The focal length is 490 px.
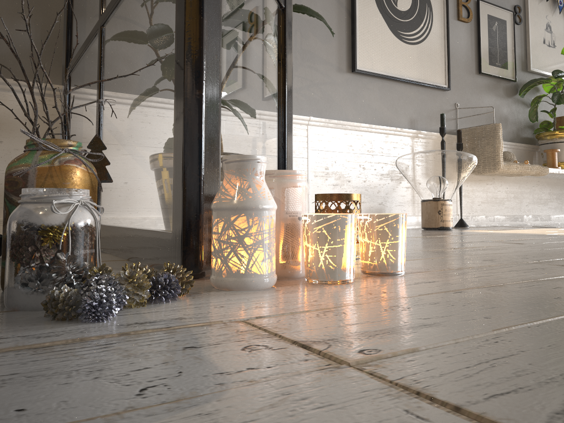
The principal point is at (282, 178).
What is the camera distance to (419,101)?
3.04 metres

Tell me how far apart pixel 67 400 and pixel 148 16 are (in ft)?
2.84

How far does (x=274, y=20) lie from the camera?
123 centimetres

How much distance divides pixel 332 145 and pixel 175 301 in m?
2.16

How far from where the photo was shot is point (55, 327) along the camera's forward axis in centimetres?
42

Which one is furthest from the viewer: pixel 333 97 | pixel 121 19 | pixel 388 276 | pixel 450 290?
pixel 333 97

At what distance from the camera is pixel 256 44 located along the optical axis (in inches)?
41.9

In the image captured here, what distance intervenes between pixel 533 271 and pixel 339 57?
2.06 meters

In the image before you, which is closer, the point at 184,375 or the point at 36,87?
the point at 184,375

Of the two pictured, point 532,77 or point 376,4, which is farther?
point 532,77

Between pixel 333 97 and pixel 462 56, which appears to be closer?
pixel 333 97

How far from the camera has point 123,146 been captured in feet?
3.70

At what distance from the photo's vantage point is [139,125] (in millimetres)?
1020

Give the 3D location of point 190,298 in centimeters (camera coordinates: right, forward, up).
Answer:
(-11, 57, -14)

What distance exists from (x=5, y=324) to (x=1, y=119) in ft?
5.35

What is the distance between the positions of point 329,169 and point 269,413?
2401 mm

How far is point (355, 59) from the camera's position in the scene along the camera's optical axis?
2730 millimetres

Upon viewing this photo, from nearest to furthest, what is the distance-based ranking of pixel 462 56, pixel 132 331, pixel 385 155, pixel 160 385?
pixel 160 385 → pixel 132 331 → pixel 385 155 → pixel 462 56

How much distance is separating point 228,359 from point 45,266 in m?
0.26

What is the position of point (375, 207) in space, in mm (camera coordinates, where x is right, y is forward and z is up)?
(534, 2788, -170)

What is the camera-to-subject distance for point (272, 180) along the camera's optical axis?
0.74 m

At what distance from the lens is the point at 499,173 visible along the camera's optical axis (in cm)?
310

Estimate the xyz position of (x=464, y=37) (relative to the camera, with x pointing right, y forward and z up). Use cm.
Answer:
(124, 331, 96)
